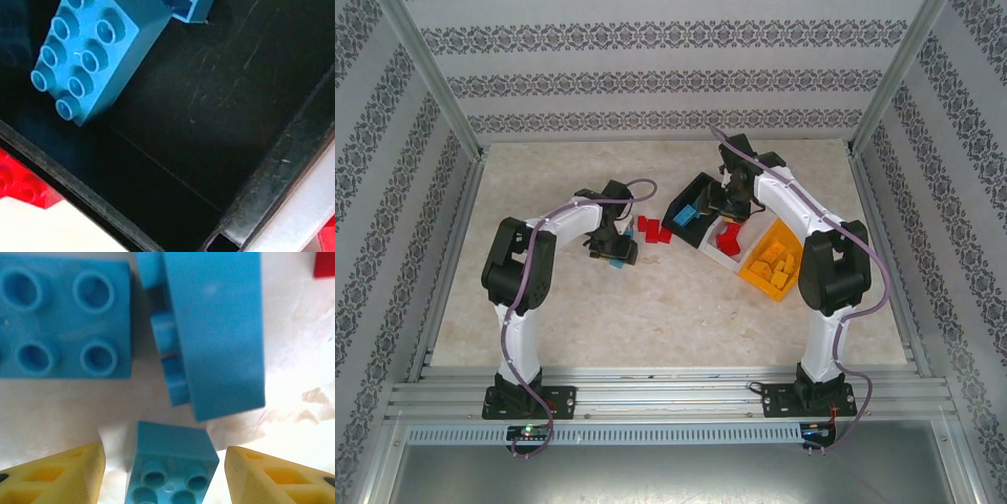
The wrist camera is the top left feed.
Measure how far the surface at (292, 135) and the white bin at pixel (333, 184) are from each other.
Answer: 15 mm
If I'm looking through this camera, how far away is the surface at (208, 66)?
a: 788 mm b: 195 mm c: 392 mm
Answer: b
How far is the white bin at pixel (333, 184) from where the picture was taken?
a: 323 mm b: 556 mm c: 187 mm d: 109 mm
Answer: d
